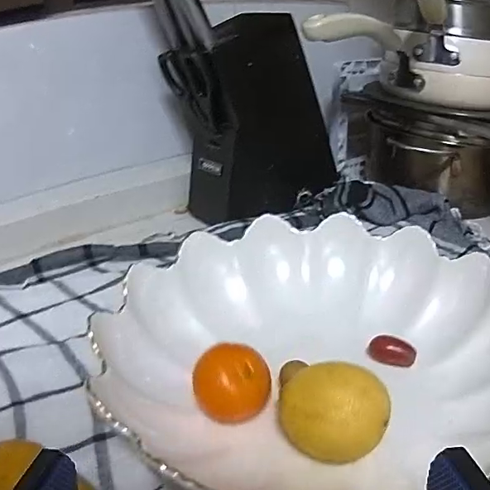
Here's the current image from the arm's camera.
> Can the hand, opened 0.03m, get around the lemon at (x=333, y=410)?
nope
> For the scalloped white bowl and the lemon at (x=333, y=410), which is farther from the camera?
scalloped white bowl
